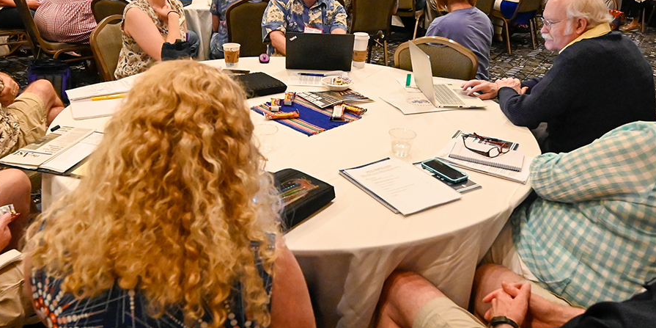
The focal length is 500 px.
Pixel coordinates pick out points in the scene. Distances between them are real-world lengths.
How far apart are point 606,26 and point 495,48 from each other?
14.2 feet

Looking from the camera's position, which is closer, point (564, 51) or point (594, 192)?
point (594, 192)

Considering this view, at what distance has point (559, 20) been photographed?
2.15 meters

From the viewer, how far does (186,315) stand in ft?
2.69

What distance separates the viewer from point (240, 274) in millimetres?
852

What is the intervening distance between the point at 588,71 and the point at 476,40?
1277mm

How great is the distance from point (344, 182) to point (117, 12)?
10.0 feet

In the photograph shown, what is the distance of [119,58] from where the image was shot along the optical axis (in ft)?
9.00

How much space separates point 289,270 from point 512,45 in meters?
6.24

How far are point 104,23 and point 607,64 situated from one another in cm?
242

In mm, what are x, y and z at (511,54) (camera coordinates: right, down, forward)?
(2042, -1248, 6013)

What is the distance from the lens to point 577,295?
4.70 feet

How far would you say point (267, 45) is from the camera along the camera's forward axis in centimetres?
333

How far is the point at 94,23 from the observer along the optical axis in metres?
4.19

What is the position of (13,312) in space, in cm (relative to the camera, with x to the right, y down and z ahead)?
(-85, 40, 127)

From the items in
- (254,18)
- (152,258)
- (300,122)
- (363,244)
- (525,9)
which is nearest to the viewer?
(152,258)

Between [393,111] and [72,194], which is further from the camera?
[393,111]

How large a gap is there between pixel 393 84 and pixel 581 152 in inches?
43.4

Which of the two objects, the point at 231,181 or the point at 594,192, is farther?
the point at 594,192

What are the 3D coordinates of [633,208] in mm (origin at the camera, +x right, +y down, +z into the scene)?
(744, 111, 1339)

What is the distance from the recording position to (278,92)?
2.16 metres

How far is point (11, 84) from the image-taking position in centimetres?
211

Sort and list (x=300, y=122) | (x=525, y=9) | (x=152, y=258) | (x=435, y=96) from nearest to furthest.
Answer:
(x=152, y=258) → (x=300, y=122) → (x=435, y=96) → (x=525, y=9)
